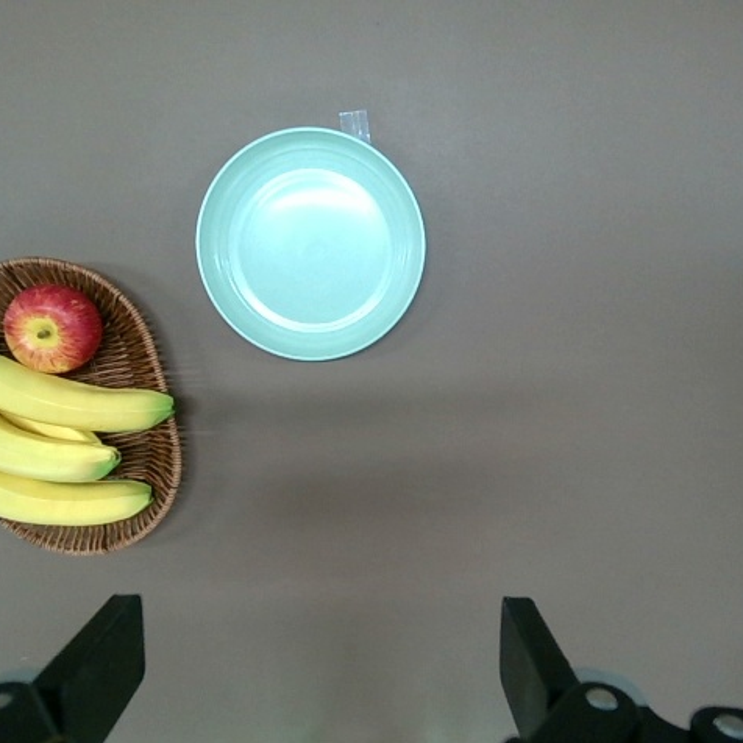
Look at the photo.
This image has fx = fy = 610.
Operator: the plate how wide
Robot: About 198 mm.
